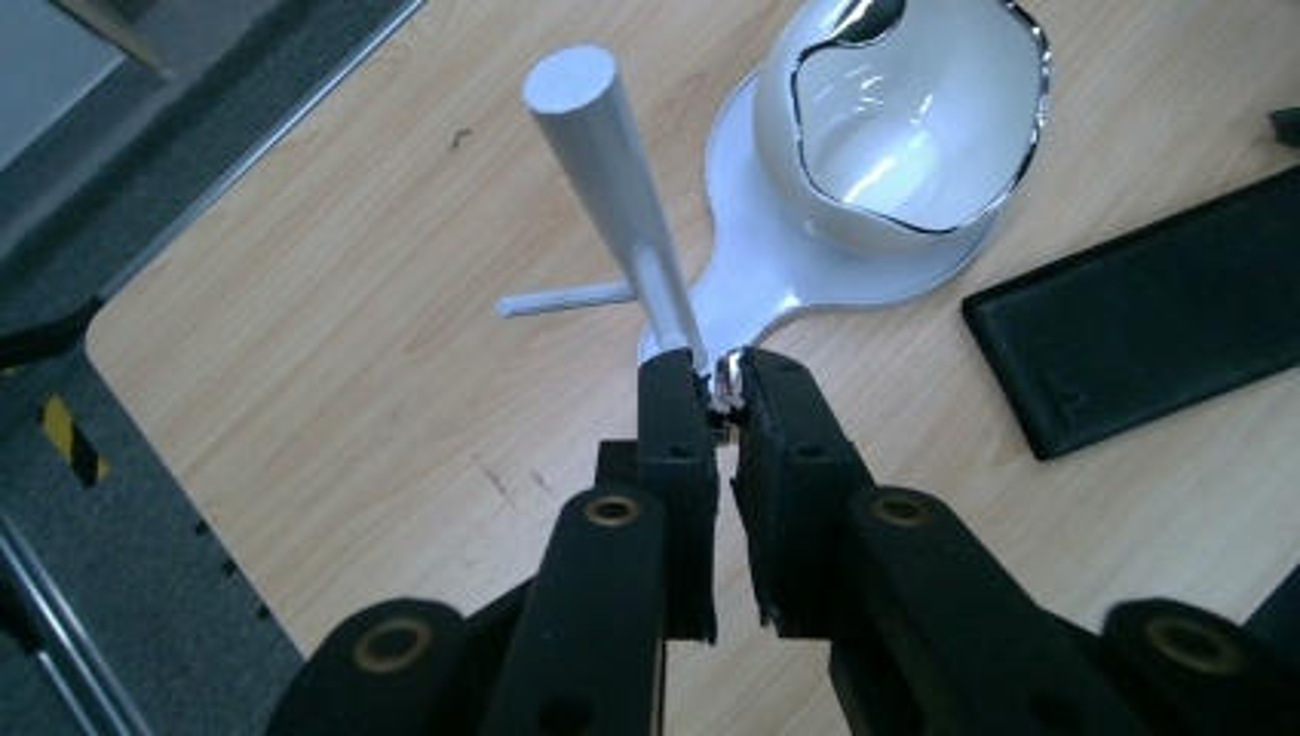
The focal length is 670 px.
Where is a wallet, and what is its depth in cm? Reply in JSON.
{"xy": [1148, 323], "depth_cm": 33.3}
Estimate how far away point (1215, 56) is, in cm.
37.2
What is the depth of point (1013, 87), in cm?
31.4
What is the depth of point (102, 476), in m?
1.082
